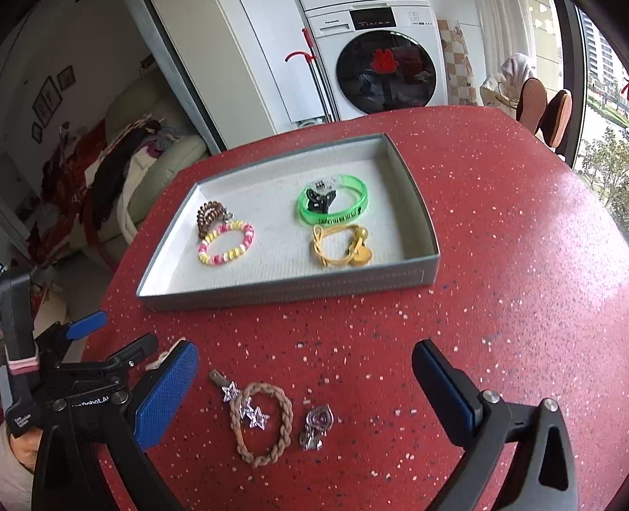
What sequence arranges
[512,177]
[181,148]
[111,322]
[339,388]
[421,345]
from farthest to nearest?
[181,148] > [111,322] > [512,177] > [339,388] > [421,345]

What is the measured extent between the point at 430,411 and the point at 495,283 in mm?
113

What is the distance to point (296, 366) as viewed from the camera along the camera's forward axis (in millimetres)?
173

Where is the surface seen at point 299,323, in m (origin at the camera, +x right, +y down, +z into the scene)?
(-0.012, 0.054, 0.196)

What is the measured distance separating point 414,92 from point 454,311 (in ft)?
4.188

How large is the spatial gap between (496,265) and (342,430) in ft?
0.582

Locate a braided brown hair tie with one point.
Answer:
(261, 422)

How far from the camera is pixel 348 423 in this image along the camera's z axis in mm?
137

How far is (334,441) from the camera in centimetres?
13.0

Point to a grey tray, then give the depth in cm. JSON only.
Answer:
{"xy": [286, 292], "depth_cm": 19.5}

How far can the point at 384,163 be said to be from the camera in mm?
304

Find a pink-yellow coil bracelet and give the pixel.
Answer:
[226,243]

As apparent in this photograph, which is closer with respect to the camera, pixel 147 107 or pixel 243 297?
pixel 243 297

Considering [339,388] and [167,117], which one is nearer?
[339,388]

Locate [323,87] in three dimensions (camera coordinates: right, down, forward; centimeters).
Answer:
(4.5, -72.9, 92.4)

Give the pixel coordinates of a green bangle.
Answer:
(333,200)

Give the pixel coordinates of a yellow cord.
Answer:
(340, 245)

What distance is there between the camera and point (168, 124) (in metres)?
1.148

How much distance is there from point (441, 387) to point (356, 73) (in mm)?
1318

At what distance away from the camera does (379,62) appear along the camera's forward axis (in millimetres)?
924

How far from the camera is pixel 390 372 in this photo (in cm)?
15.2

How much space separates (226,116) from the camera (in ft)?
3.178

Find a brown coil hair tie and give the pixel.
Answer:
[208,215]
